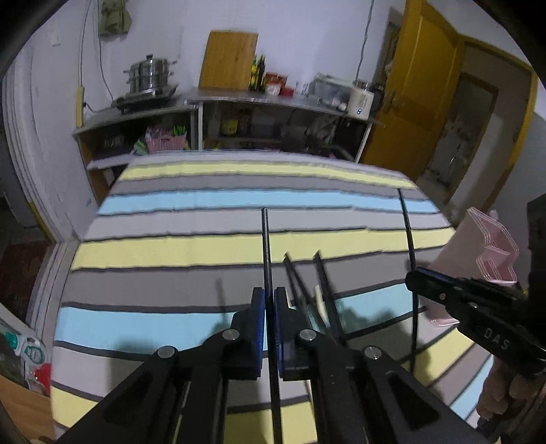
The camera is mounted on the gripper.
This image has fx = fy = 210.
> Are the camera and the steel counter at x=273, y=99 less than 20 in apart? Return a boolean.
false
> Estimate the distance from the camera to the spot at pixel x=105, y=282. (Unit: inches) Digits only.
7.5
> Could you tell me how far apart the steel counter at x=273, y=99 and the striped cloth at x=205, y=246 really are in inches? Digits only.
40.5
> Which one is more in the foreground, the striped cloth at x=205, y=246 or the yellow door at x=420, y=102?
striped cloth
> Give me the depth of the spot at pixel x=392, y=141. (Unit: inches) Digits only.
50.4
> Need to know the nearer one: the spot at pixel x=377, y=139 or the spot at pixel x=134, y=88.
spot at pixel x=134, y=88
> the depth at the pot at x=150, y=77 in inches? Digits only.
28.2
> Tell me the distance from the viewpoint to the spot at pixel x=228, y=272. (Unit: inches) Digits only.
9.2
